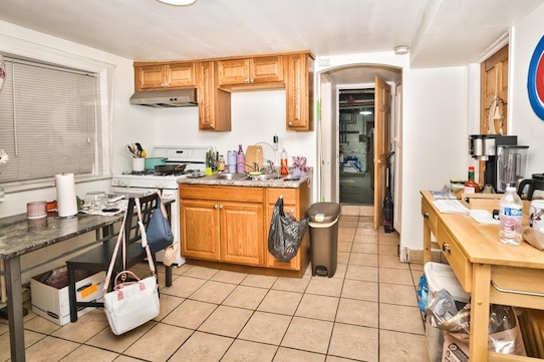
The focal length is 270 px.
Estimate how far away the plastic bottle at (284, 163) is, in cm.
306.9
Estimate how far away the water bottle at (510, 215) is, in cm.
114.4
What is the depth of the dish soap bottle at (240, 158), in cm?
321.5
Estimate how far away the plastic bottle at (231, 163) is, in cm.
319.9
